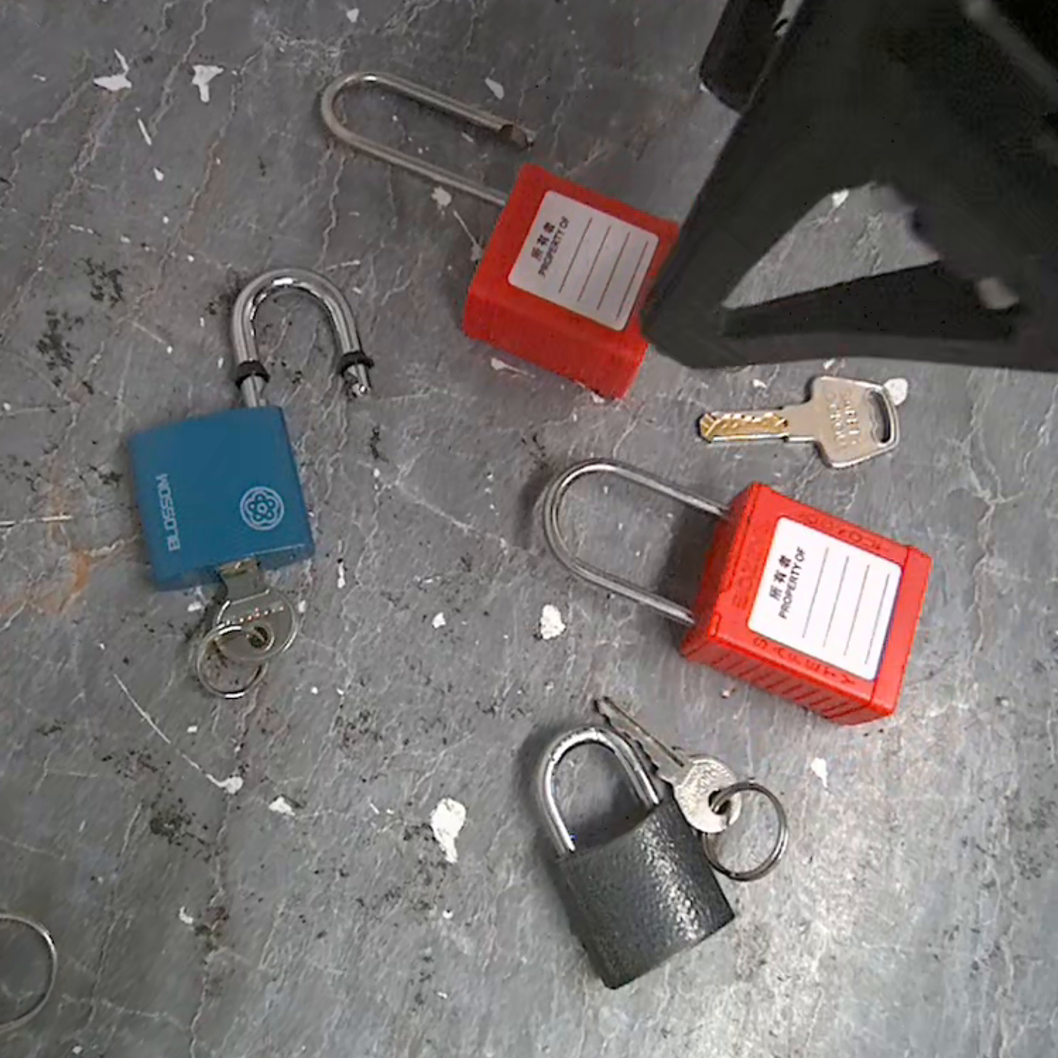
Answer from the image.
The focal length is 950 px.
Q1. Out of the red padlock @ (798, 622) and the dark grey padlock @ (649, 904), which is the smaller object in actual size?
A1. The dark grey padlock.

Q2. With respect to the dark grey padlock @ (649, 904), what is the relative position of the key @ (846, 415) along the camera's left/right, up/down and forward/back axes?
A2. 6.2 centimeters right, 10.6 centimeters up and 4.3 centimeters forward.

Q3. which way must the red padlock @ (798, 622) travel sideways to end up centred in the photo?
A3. Left.

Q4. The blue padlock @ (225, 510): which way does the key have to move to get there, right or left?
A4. Left.

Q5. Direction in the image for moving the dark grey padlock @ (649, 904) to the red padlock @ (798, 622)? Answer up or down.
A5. Up.

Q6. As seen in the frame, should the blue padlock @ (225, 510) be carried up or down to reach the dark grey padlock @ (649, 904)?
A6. Down.

